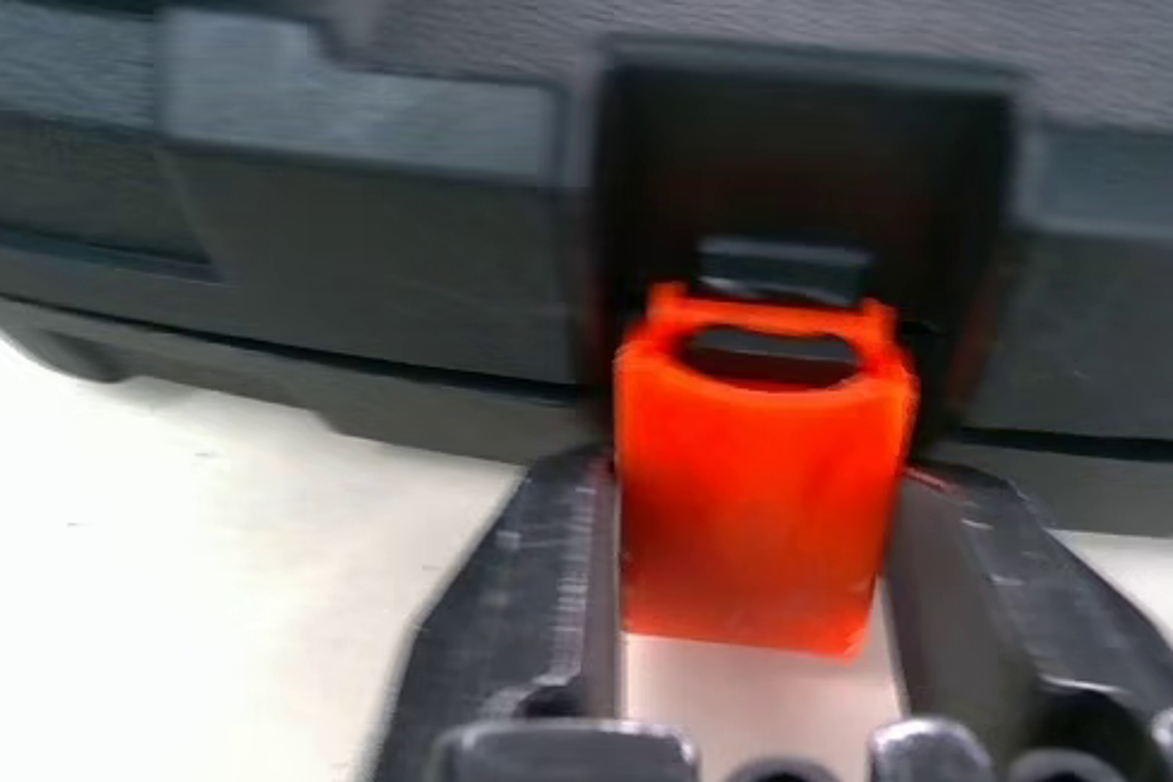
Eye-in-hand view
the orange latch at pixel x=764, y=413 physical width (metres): 0.027
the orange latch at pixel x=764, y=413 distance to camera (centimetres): 8.6
